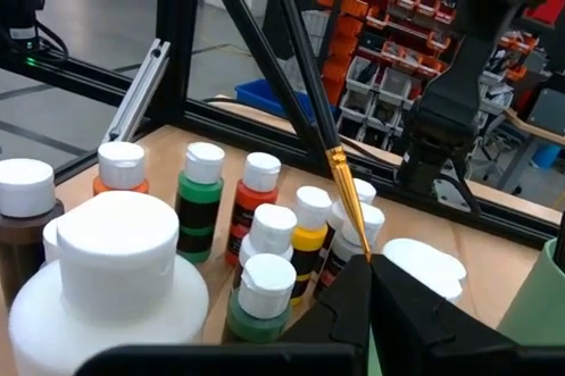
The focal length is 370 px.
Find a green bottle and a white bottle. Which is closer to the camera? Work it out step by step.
Green bottle: pixel (200, 185), depth ≈ 27.1 cm
White bottle: pixel (117, 295), depth ≈ 8.8 cm
Comparison: 8.8 < 27.1
Answer: white bottle
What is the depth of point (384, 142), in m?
2.064
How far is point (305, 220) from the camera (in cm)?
25.7
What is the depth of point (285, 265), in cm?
18.9
